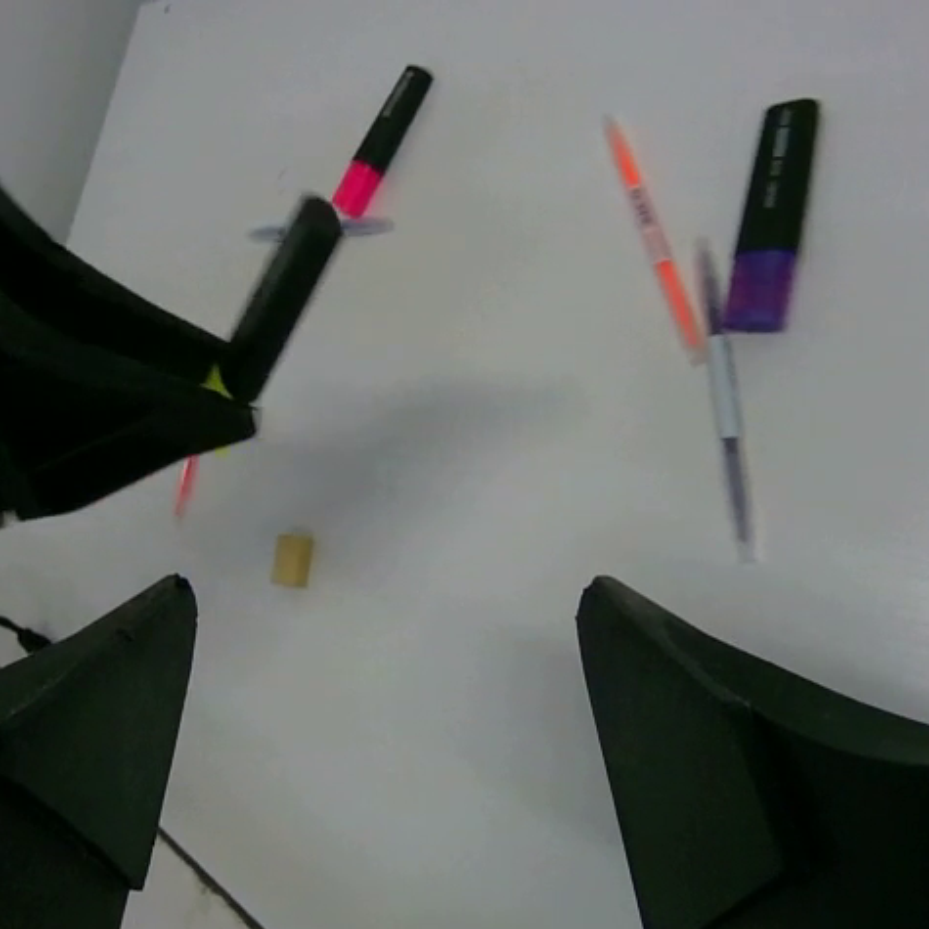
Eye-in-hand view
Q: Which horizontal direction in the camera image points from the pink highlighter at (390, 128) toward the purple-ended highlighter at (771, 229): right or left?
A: right
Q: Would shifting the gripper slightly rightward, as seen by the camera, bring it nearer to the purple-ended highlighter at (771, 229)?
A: yes
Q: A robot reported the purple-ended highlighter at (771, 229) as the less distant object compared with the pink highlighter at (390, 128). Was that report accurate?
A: yes
